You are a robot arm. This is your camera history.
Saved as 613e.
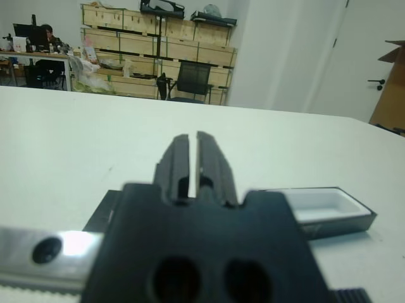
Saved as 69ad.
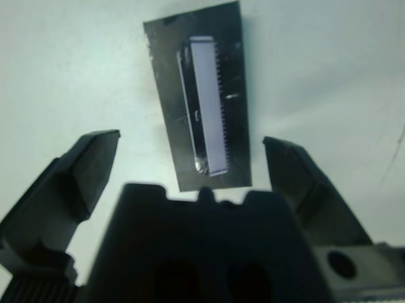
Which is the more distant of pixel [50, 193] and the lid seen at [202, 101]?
The lid seen at [202, 101]

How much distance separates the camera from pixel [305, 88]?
Approx. 0.13 m

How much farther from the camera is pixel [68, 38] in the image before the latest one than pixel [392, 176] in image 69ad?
2.50 m

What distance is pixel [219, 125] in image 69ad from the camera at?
Approx. 0.12 m

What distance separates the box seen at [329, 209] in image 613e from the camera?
Approx. 0.20 m

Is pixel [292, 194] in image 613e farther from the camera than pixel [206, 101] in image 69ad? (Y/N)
Y

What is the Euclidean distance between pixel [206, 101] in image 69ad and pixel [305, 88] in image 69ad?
Approx. 0.07 m

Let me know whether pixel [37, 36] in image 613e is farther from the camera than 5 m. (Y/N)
N

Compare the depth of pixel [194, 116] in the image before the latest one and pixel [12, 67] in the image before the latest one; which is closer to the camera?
Pixel [194, 116] in the image before the latest one

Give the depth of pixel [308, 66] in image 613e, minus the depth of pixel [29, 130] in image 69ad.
2.11 m

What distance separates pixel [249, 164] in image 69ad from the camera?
Approx. 0.13 m

